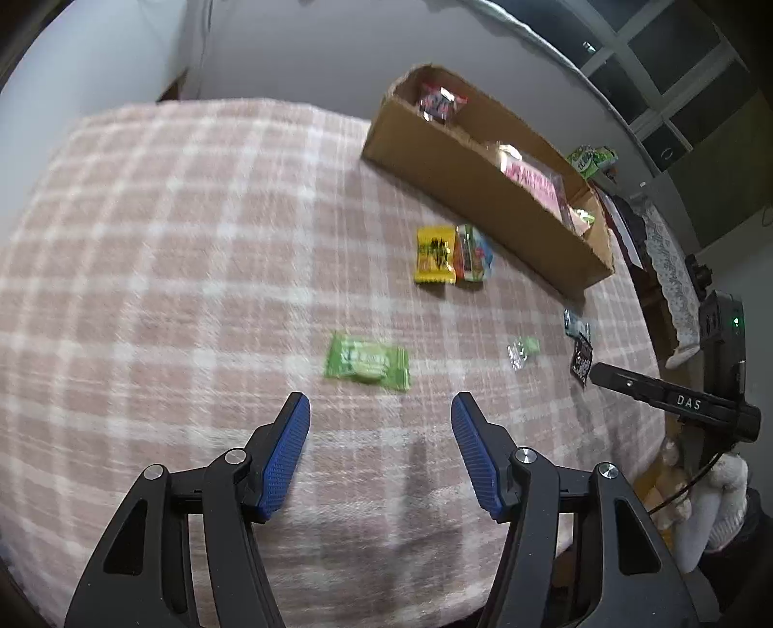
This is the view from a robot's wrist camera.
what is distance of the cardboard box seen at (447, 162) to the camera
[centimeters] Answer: 19.6 cm
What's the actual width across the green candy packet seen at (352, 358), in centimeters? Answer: 2.4 cm
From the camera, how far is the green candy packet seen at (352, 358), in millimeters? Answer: 159 mm
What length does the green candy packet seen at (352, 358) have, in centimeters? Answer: 4.6 cm
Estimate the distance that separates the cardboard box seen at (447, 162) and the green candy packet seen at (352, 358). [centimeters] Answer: 15.7 cm
